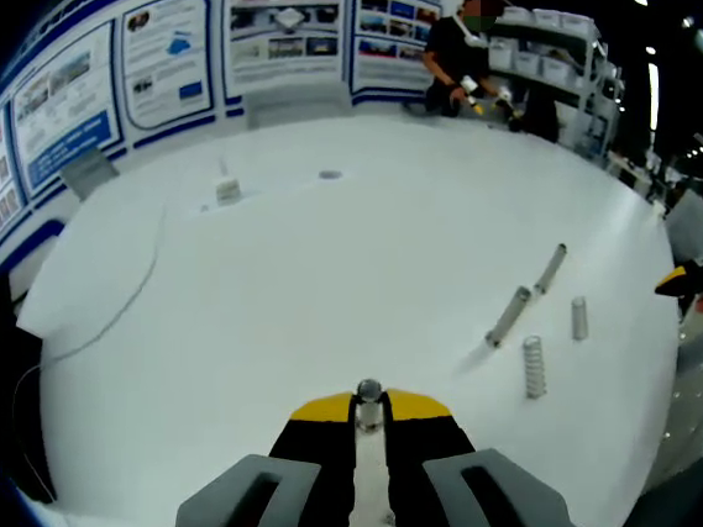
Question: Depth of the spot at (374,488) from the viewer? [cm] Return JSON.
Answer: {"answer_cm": 11.0}

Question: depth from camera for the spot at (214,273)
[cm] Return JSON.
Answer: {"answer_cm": 24.6}

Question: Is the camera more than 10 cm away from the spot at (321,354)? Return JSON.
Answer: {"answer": true}

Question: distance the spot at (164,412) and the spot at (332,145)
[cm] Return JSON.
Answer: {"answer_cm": 60.3}

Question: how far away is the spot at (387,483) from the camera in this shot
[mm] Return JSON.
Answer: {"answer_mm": 112}

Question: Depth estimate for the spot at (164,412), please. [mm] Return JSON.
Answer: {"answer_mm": 134}

